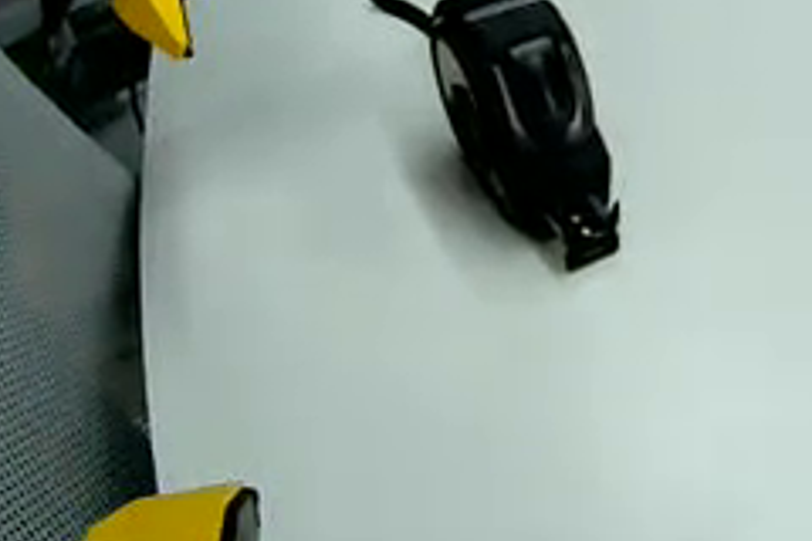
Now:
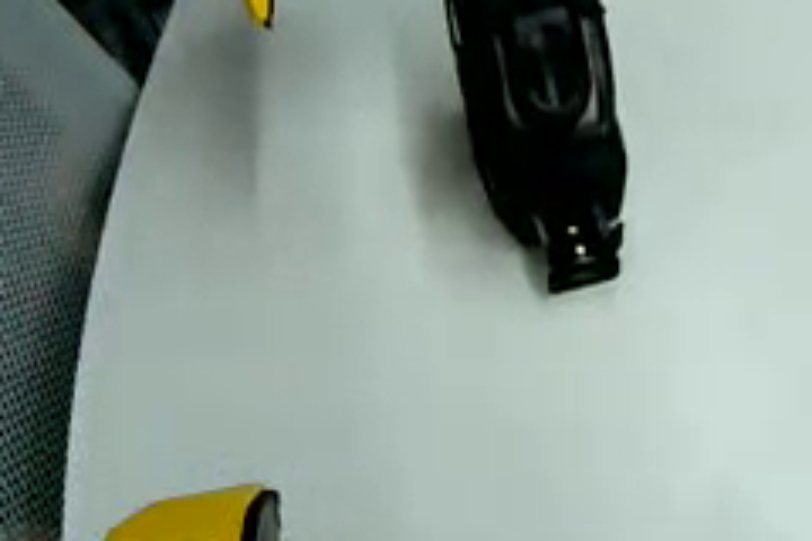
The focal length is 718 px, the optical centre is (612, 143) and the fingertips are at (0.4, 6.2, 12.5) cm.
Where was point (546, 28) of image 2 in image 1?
[540, 52]
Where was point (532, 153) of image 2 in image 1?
[536, 158]
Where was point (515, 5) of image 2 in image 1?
[508, 39]
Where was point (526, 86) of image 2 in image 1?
[527, 101]
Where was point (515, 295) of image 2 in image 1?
[536, 278]
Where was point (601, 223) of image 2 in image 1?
[599, 208]
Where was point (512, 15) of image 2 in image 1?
[507, 47]
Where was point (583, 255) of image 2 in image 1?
[590, 234]
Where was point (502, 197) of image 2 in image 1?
[510, 202]
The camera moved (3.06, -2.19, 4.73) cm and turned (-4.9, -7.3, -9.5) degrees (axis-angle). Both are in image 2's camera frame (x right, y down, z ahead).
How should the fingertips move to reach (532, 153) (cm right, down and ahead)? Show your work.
Same point in image 1: (536, 158)
Lens distortion: small
Without the rotation = (536, 158) rotated by (4.9, 7.3, 9.5) degrees = (631, 92)
Parallax in x = 631 - 532 = 99 px
Pixels from centre = 631 - 612 = 19 px
Depth = (focal length * move right - pixels from centre * move ahead) / parallax = (718 * 3.06 - 19 * 4.73) / 99 = (2197.08 - 89.87) / 99 = 2107.21 / 99 = 21.3 cm
Right of the camera = (x - centre x) * depth / focal length = (532 - 612) * 21.3 / 718 = -2.4 cm
Down from the camera = (y - centre y) * depth / focal length = (153 - 143) * 21.3 / 718 = 0.3 cm
From the fingertips = (right, down, depth) - fingertips = (-2.4, 0.3, 21.3) - (0.4, 6.2, 12.5) = (-2.8, -5.9, 8.8) cm
Between the fingers? no
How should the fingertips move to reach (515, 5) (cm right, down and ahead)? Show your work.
Same point in image 1: (508, 39)
Lens distortion: small
Without the rotation = (508, 39) rotated by (4.9, 7.3, 9.5) degrees = (623, -32)
Parallax in x = 623 - 515 = 108 px
Pixels from centre = 623 - 612 = 11 px
Depth = (focal length * move right - pixels from centre * move ahead) / parallax = (718 * 3.06 - 11 * 4.73) / 108 = (2197.08 - 52.03) / 108 = 2145.05 / 108 = 19.9 cm
Right of the camera = (x - centre x) * depth / focal length = (515 - 612) * 19.9 / 718 = -2.7 cm
Down from the camera = (y - centre y) * depth / focal length = (5 - 143) * 19.9 / 718 = -3.8 cm
From the fingertips = (right, down, depth) - fingertips = (-2.7, -3.8, 19.9) - (0.4, 6.2, 12.5) = (-3.1, -10.0, 7.4) cm
Between the fingers? no
